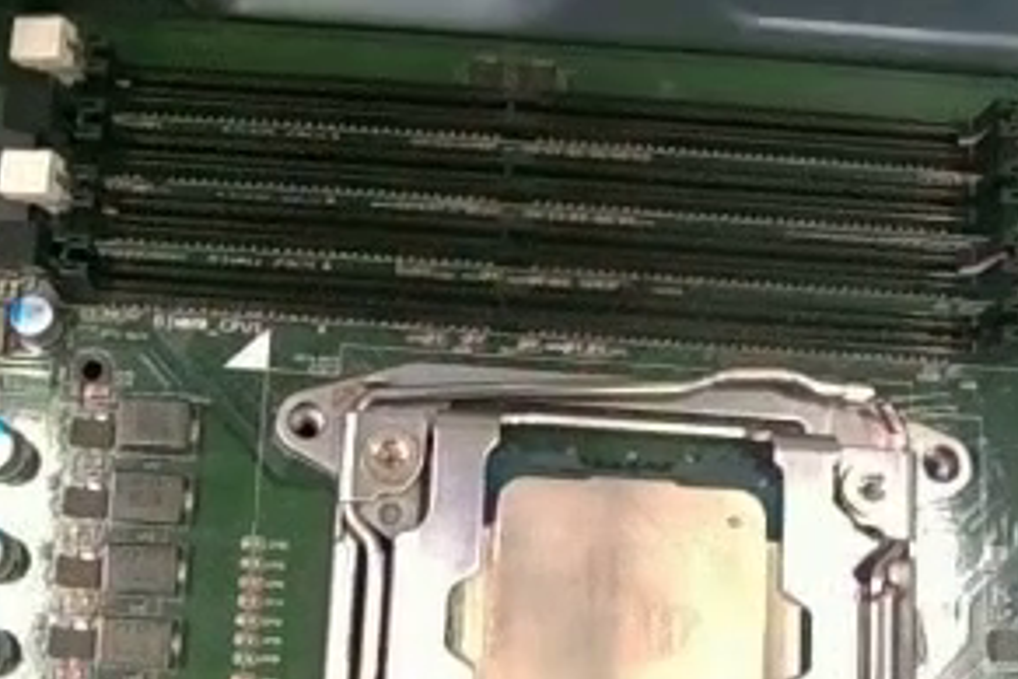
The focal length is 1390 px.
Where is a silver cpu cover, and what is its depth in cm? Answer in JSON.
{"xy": [624, 673], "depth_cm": 19.1}
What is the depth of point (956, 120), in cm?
21.3
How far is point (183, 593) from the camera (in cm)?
19.9
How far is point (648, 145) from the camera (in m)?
0.212
